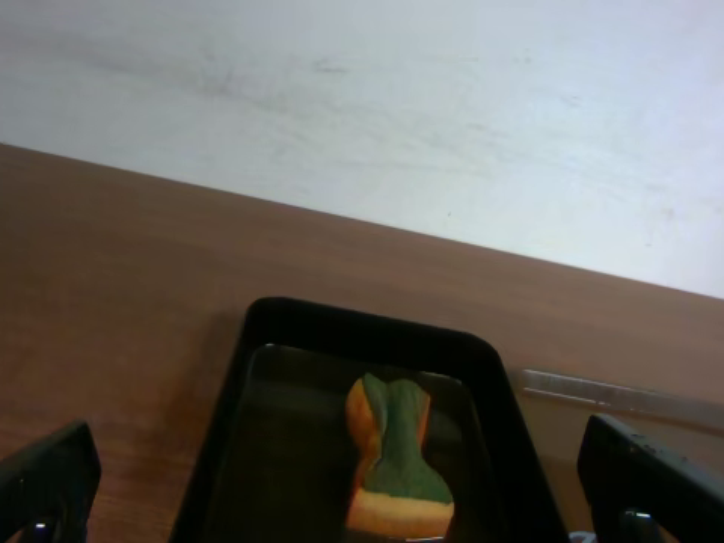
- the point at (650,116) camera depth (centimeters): 56.5
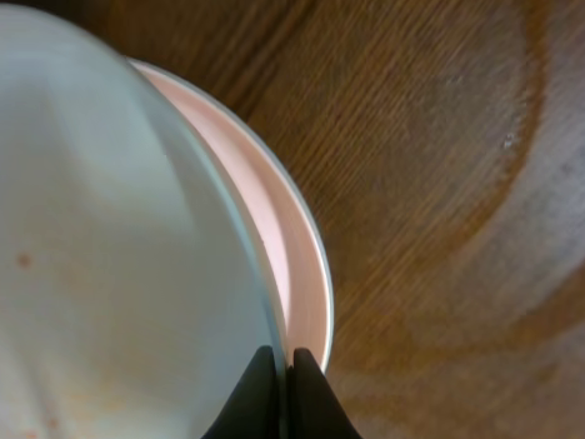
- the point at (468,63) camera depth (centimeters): 14.2
